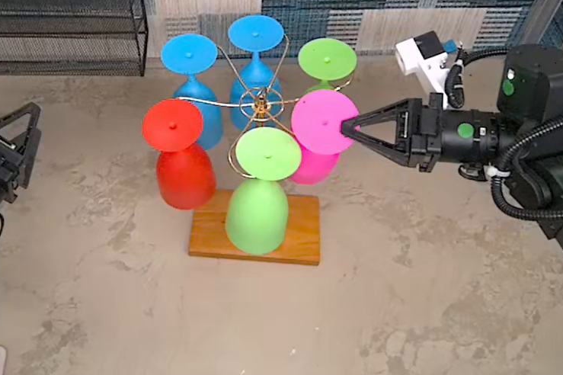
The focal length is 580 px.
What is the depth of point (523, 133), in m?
0.573
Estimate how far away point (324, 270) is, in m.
0.945
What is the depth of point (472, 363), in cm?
84.2
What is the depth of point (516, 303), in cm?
89.7
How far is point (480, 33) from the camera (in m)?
1.232
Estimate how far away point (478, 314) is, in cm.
88.7
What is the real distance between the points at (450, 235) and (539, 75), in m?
0.515
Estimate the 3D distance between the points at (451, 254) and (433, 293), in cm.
8.4
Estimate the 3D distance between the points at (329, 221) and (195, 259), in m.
0.237
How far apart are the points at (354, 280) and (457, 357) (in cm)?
18.0
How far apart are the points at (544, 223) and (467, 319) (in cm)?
41.5
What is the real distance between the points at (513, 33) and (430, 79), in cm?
73.7
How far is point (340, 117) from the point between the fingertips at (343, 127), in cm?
1.2
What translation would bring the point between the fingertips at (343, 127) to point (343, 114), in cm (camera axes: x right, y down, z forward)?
0.1, -1.4, 0.3
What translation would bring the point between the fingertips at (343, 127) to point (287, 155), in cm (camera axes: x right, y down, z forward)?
-6.1, 3.2, 1.6
